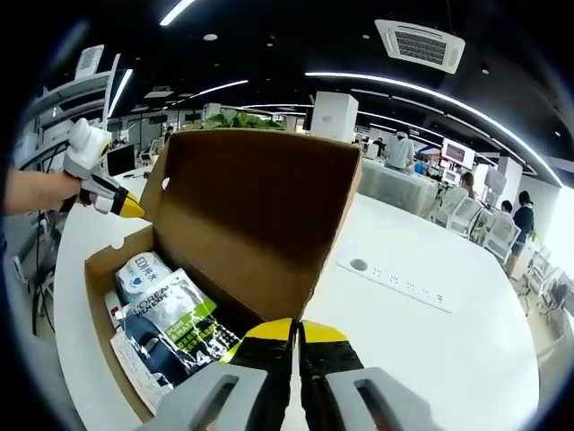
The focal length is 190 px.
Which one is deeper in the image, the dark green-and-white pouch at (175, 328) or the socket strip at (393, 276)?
the socket strip
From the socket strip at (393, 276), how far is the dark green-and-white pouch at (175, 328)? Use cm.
41.1 cm
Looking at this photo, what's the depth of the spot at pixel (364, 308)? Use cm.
29.1 cm
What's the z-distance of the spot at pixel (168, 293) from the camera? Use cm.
18.2 cm
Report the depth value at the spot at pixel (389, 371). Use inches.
7.3 in
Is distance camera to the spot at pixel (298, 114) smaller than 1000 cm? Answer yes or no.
yes
